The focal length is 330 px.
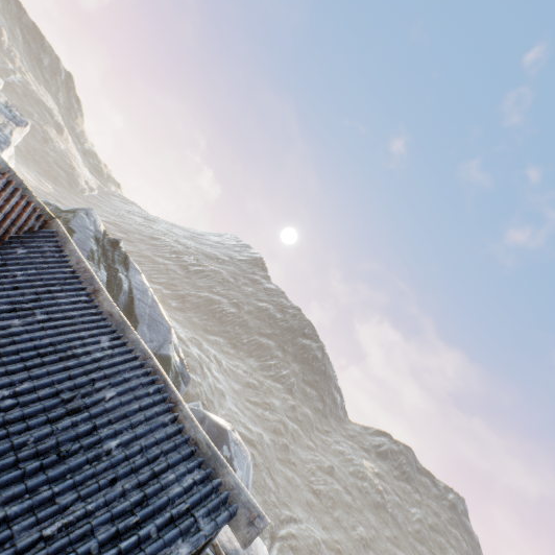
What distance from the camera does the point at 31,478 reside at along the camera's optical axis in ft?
12.8

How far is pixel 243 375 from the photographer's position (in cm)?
7434

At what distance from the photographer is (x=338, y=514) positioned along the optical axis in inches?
2143

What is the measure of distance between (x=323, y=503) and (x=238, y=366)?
32.8m

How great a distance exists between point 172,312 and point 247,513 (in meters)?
81.1

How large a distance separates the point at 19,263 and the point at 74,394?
332 cm

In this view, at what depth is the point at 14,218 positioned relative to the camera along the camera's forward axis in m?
7.21

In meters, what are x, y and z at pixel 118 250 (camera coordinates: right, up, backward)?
(-11.16, 1.88, -24.32)

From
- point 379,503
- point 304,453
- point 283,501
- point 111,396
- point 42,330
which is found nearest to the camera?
point 111,396

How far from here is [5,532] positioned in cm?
344

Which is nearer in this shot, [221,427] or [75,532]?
[75,532]

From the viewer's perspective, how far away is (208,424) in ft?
84.5

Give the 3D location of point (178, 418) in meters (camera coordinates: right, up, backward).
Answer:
(-1.46, -2.12, -5.15)

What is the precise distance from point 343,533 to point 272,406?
24.8 meters

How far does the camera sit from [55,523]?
364 centimetres

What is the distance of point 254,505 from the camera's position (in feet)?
14.5

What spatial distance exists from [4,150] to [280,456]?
54.5m

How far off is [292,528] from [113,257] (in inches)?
1508

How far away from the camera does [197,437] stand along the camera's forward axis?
4.97m

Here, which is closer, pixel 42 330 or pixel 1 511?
pixel 1 511

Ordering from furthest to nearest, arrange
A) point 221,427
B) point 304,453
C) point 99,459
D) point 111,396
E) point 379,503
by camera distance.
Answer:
point 379,503, point 304,453, point 221,427, point 111,396, point 99,459

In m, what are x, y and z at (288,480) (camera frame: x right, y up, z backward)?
(1.81, -30.92, -51.41)

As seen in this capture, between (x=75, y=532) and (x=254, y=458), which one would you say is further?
(x=254, y=458)
